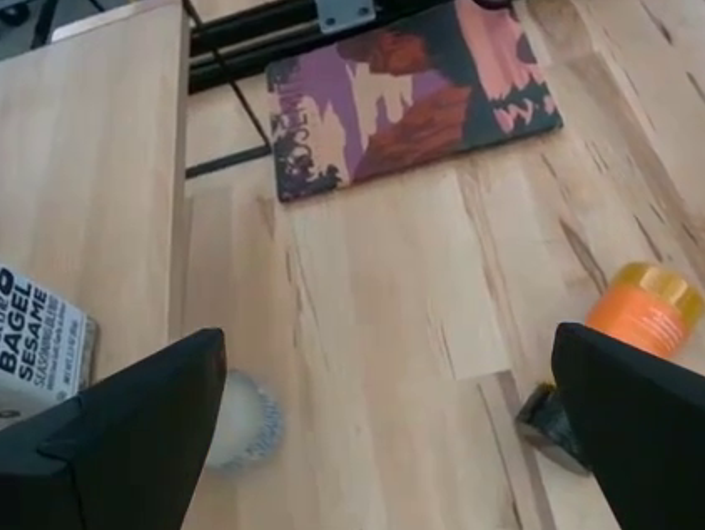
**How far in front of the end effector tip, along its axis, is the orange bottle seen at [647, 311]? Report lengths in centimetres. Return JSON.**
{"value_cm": 15.1}

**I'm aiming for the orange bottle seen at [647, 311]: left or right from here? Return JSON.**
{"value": "right"}

